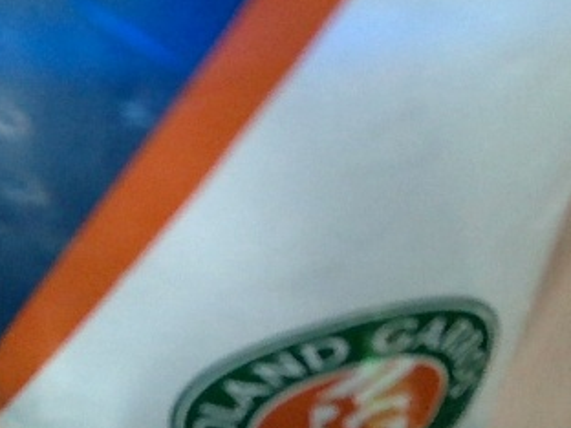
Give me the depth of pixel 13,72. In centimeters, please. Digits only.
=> 6.8
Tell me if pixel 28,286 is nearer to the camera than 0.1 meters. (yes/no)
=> yes
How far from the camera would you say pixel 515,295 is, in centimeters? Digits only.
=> 14.7
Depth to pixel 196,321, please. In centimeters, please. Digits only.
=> 6.1
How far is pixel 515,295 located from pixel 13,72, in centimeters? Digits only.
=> 11.2
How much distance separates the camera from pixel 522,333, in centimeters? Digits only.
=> 21.2
